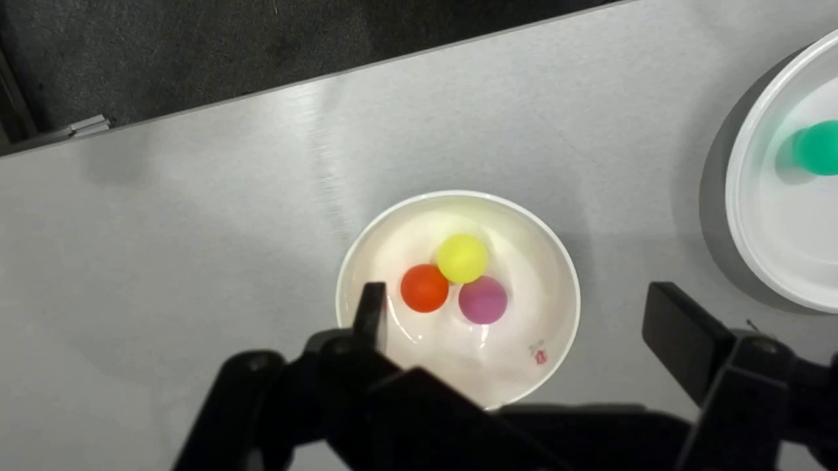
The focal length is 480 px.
**Express, in the camera's frame, the shift needed to bring the white bowl at (533, 267) to the location of the yellow ball at (461, 258): left/right, up/down, forward/back. In centimeters, please. Use signs: + is right and down and forward.**
(-5.8, -0.8, -1.6)

**Is the yellow ball at (461, 258) too wide to fit between the fingers when they open to 1.7 centimeters?**
Yes

**In camera-relative terms, what left/right, up/down and forward/back movement carries the red-orange ball at (423, 288) to the position of the white bowl at (533, 267)? In centimeters, please. Count right and down and forward as positive.**
(8.7, -1.6, 0.7)

**Work out the camera-relative left/right, up/down and forward/back move that takes the white bowl at (533, 267) to the spot where the purple ball at (482, 300) is. In centimeters, please. Use signs: + is right and down and forward.**
(-4.2, 2.5, -1.0)

**If the fingers spread to 2.1 centimeters, is the purple ball at (482, 300) too wide for them?**
Yes

